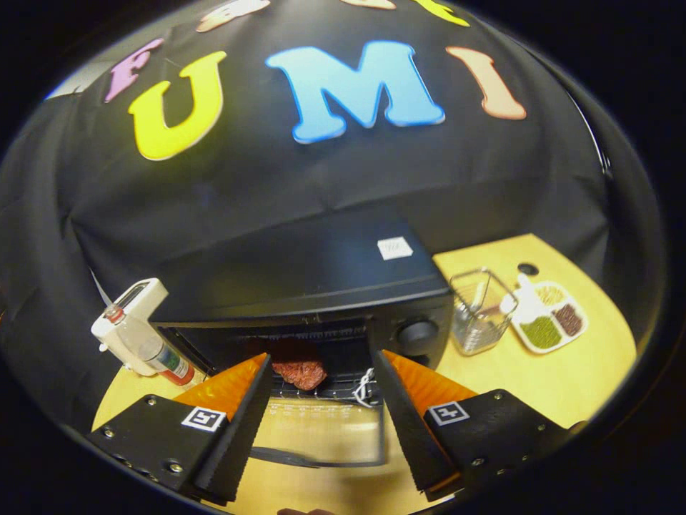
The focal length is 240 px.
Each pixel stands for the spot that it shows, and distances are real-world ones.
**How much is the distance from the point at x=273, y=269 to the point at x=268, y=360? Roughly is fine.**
A straight line from the point at x=273, y=269 to the point at x=268, y=360 would be 0.14 m long.

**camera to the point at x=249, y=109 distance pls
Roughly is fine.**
The distance between the lens and the point at x=249, y=109 is 0.35 m.

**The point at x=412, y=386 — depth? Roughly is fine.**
From where the picture was taken, the point at x=412, y=386 is about 0.09 m away.

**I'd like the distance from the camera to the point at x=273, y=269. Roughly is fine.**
The estimated depth of the point at x=273, y=269 from the camera is 0.25 m.

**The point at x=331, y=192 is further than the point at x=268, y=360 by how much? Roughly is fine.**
Compared with the point at x=268, y=360, the point at x=331, y=192 is farther from the lens by 0.31 m.

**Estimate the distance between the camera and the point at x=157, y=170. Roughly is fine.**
The point at x=157, y=170 is at a depth of 0.36 m.

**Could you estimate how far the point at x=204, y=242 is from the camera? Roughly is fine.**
From the look of it, the point at x=204, y=242 is 0.47 m from the camera.

